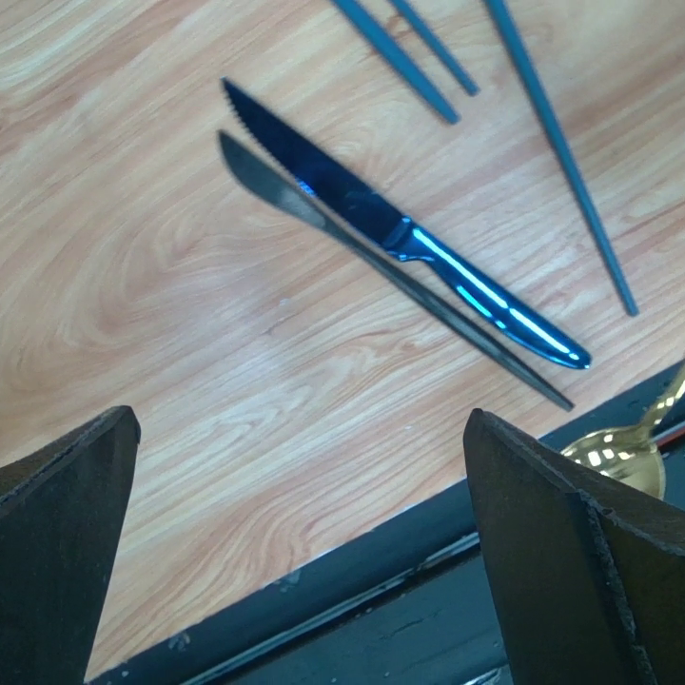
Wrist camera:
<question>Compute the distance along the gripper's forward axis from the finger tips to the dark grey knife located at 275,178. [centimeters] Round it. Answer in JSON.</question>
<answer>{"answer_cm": 17}</answer>
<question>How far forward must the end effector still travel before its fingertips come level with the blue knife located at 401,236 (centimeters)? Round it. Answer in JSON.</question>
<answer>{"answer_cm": 15}</answer>
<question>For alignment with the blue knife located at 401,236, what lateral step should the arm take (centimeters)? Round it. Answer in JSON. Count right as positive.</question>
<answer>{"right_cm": 5}</answer>
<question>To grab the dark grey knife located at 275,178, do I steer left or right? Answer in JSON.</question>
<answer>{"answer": "left"}</answer>
